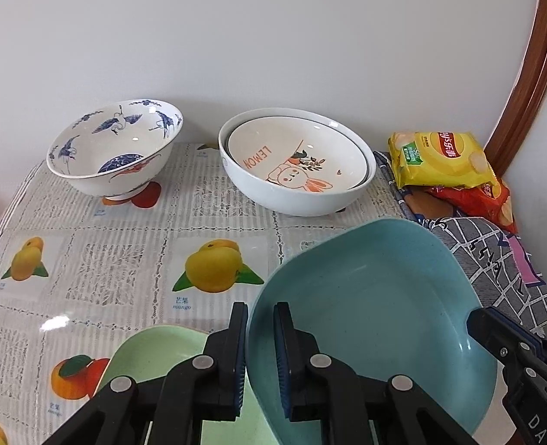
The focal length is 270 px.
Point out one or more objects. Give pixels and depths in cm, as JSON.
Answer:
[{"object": "green plate", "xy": [159, 353], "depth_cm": 18.1}, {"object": "blue plate", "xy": [371, 310], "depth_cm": 14.1}]

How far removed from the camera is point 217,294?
242mm

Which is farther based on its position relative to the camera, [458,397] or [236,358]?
[458,397]

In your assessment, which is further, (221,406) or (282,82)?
(282,82)

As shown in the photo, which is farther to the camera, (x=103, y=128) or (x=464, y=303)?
(x=103, y=128)

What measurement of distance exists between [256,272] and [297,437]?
0.18 meters

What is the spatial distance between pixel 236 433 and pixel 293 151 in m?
0.36

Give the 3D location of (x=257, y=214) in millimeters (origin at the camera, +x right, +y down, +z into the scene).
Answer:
(-19, -9, 318)

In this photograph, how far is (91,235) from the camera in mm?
260

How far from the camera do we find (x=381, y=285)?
0.488 ft

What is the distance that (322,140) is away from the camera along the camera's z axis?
38.1 centimetres

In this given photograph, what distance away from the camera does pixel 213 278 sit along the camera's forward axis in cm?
24.7

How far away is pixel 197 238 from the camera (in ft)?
0.92

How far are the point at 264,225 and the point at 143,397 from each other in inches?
9.90

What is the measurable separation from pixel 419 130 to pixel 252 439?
54.8cm

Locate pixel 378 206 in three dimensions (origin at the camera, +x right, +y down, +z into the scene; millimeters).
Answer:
(151, -24, 363)

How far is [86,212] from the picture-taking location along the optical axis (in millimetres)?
281

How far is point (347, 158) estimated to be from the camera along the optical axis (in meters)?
0.36
